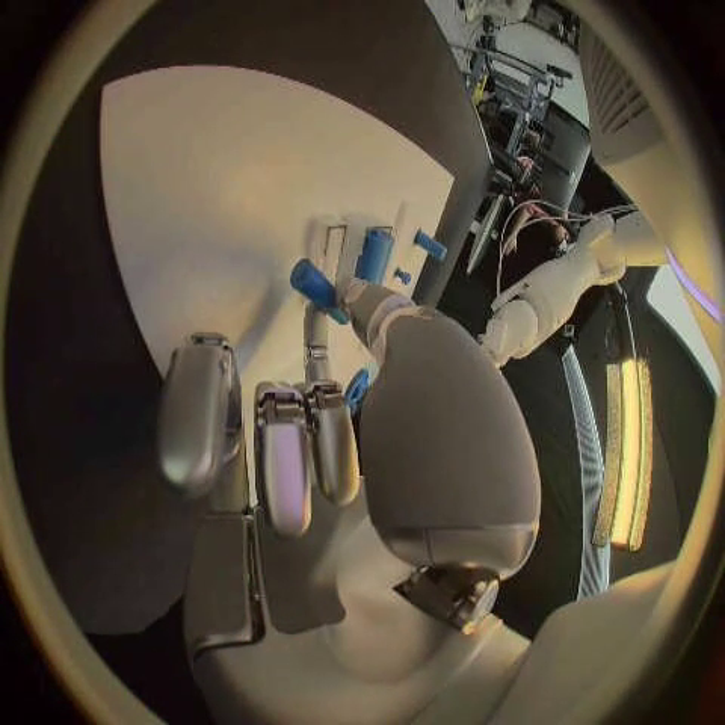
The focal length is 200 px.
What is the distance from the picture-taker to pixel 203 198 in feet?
0.204

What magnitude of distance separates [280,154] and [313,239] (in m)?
0.053

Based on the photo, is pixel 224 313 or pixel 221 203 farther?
pixel 224 313

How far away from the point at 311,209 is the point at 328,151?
0.102 feet

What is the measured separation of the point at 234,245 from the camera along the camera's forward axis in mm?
87

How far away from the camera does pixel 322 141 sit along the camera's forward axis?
90 mm

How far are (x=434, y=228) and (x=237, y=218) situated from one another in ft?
0.995

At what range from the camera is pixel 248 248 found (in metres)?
0.094

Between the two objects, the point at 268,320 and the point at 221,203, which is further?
the point at 268,320

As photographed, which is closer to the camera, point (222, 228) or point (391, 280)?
point (222, 228)

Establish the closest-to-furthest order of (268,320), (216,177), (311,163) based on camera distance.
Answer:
(216,177)
(311,163)
(268,320)

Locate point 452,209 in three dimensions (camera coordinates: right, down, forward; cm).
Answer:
(18.3, -23.7, 32.9)

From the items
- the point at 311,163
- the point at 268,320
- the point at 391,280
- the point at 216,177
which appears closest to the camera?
the point at 216,177

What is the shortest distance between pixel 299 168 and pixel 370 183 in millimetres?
69

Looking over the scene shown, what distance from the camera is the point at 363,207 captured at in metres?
0.147

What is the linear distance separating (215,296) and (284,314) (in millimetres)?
57

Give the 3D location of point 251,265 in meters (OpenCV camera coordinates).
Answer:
(-0.061, -0.044, 0.101)

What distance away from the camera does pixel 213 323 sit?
98 mm

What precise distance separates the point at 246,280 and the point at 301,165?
0.061m

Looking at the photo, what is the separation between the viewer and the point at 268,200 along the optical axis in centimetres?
8.8

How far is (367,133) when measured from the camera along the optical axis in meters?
0.108

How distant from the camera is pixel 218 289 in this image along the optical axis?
9.1 cm

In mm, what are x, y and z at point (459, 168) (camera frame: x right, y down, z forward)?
(173, -263, 261)
